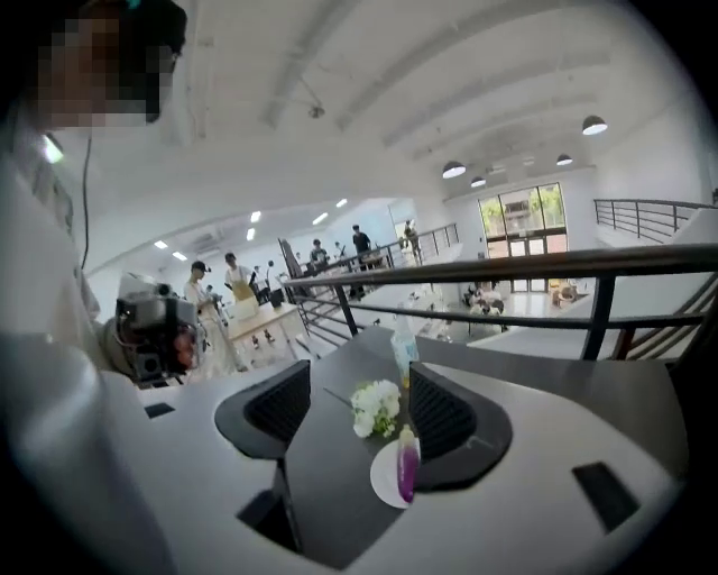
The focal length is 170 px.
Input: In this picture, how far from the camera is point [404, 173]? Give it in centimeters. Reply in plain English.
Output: The distance from the camera to point [404, 173] is 423.1 centimeters.
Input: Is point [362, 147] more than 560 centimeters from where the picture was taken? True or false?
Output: false
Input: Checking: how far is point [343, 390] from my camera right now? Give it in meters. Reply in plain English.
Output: The distance between the lens and point [343, 390] is 0.532 meters.
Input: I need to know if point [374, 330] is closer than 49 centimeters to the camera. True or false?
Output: false
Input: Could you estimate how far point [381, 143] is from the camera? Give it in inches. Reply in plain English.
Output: Point [381, 143] sits 133.6 inches from the camera.
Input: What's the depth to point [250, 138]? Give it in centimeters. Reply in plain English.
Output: Point [250, 138] has a depth from the camera of 187.9 centimeters.
